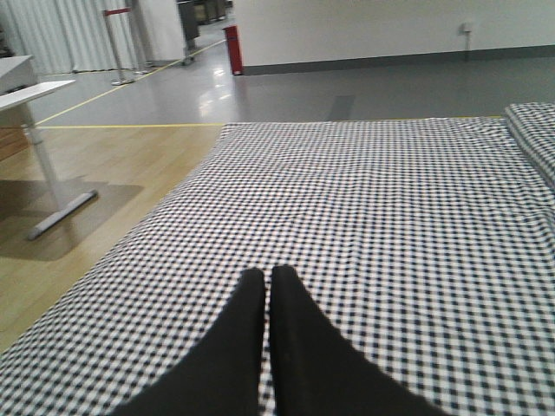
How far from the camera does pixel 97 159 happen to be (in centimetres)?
310.8

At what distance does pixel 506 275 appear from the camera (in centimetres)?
77.4

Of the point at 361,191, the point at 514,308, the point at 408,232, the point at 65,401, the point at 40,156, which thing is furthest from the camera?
the point at 40,156

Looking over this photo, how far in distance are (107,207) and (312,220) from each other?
1687mm

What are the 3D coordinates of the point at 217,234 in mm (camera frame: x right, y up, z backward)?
(-119, -106, -1024)

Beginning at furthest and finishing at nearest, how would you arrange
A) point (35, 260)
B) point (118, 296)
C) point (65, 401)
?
point (35, 260) > point (118, 296) > point (65, 401)

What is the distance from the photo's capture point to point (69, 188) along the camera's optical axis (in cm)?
269.7

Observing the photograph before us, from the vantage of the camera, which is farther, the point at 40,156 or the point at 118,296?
the point at 40,156

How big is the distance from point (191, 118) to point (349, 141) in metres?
2.547

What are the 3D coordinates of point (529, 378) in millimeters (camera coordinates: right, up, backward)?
(358, -256, -590)

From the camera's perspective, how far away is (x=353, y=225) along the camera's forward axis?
3.226 feet

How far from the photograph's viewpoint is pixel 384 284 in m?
0.790

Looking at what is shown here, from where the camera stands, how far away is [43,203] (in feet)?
8.360

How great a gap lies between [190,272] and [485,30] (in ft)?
14.268

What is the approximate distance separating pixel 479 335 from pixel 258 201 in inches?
24.70

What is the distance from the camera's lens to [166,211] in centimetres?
117.1

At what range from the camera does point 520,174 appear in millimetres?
1103

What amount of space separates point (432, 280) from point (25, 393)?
704 mm

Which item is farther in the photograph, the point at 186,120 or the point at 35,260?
the point at 186,120

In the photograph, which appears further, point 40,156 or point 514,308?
point 40,156

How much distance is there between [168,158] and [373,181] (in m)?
2.046

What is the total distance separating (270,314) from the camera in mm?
106

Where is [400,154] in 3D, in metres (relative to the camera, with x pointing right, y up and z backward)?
(0.404, 0.108, -1.308)
